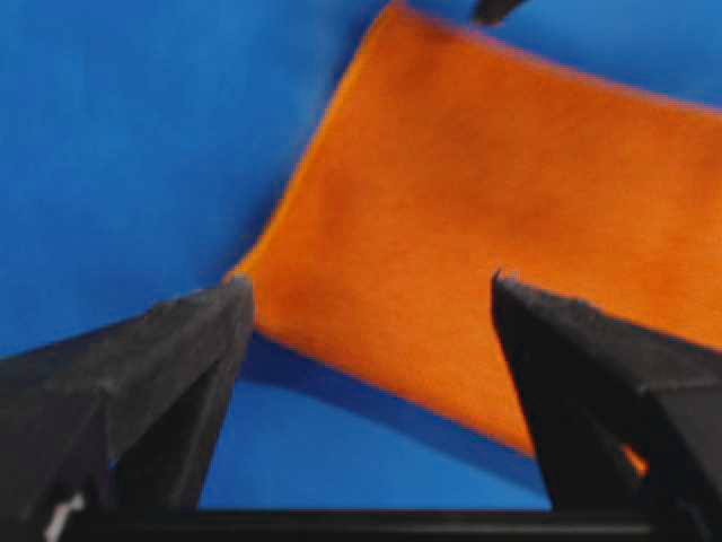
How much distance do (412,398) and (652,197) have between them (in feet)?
0.381

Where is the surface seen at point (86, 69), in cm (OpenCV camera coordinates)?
(-10.8, -8.1, 29.4)

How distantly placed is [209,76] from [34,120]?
0.071m

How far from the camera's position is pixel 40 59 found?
0.974 feet

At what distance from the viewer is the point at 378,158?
271mm

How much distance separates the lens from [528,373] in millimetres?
137

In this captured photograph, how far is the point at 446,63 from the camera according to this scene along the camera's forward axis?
290 mm

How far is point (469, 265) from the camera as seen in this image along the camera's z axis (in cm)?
25.0

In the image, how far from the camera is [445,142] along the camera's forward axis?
274mm

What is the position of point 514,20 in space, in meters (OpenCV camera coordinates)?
(0.070, -0.104, 0.302)

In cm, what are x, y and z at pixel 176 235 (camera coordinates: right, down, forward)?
(-6.2, -1.1, 26.0)

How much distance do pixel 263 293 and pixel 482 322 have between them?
75 mm

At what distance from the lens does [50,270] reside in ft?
0.834

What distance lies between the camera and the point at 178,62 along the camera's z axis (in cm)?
29.6

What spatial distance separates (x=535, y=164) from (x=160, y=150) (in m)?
0.143

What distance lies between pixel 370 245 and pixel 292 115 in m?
0.066

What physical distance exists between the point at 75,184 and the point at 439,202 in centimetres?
13.7

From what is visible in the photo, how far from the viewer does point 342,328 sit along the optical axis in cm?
24.1
